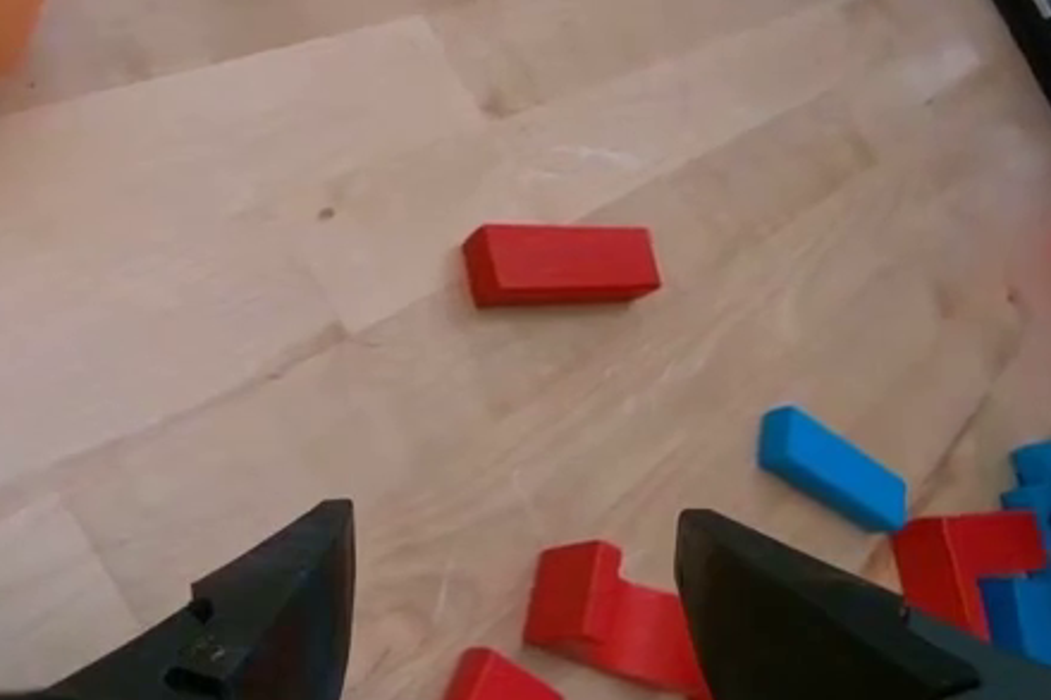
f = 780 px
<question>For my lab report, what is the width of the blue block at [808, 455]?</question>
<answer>Best guess: 27mm.</answer>
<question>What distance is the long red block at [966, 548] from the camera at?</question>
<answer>Estimated at 341mm.</answer>
